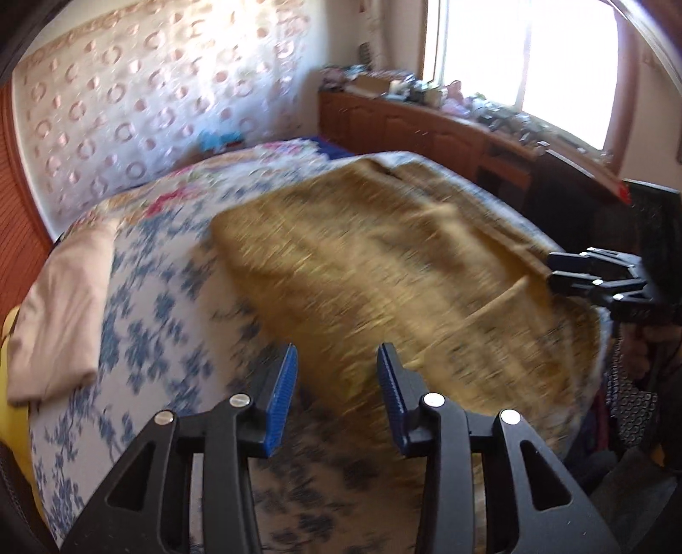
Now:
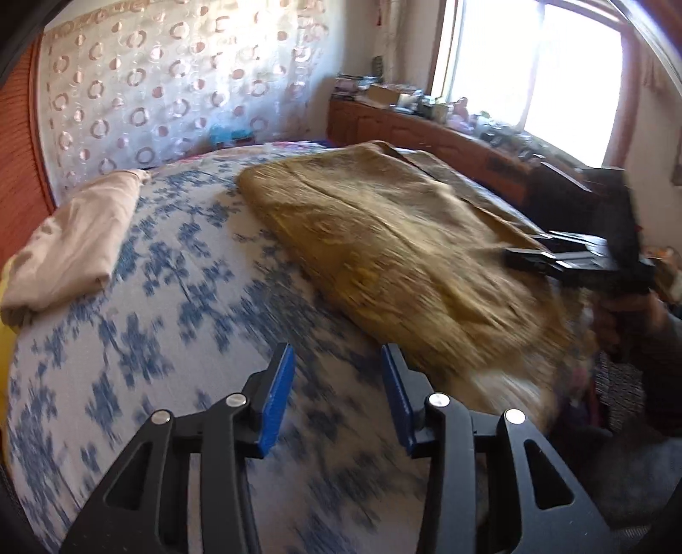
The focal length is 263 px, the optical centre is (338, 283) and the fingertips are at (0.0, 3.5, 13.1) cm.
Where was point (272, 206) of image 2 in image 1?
[244, 271]
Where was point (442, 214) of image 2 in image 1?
[442, 259]
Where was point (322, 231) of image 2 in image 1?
[298, 316]
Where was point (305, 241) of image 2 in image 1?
[282, 324]
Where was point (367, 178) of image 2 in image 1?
[355, 212]
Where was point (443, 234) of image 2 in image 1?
[442, 292]
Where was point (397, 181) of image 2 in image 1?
[388, 213]
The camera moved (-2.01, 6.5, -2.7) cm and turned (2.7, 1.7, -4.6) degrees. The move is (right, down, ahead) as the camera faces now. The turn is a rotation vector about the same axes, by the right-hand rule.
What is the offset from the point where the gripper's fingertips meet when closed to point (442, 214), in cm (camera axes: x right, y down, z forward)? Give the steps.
In image 1: (442, 259)
Lens distortion: small
With the camera's turn undone = (442, 259) rotated by (-2.7, -1.7, 4.6) degrees = (434, 280)
Shift in y = 280 − 214 = 66 px
Pixels from centre = 280 − 283 = -3 px
Depth = (focal length × move down − pixels from centre × move ahead) ÷ shift = (263 × 6.5 − (-3) × (-2.7)) ÷ 66 = (1709.5 − 8.1) ÷ 66 = 1701.4 ÷ 66 = 25.8 cm
Right of the camera ≈ 11.1 cm
Down from the camera ≈ -7.3 cm
Offset = (right, down, depth) − fingertips = (11.1, -7.3, 25.8) − (0.0, 3.5, 13.1) = (11.1, -10.8, 12.7) cm
Between the fingers? no
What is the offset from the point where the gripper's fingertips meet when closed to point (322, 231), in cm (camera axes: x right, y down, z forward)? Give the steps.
In image 1: (298, 316)
Lens distortion: small
With the camera's turn undone = (298, 316) rotated by (-2.7, -1.7, 4.6) degrees = (287, 325)
Shift in y = 325 − 231 = 94 px
Pixels from centre = 325 − 283 = 42 px
Depth = (focal length × move down − pixels from centre × move ahead) ÷ shift = (263 × 6.5 − 42 × (-2.7)) ÷ 94 = (1709.5 − (-113.4)) ÷ 94 = 1822.9 ÷ 94 = 19.4 cm
Right of the camera = (x − centre x) × depth ÷ focal length = (322 − 338) × 19.4 ÷ 263 = -1.2 cm
Down from the camera = (y − centre y) × depth ÷ focal length = (231 − 283) × 19.4 ÷ 263 = -3.8 cm
Offset = (right, down, depth) − fingertips = (-1.2, -3.8, 19.4) − (0.0, 3.5, 13.1) = (-1.2, -7.3, 6.3) cm
Between the fingers? no
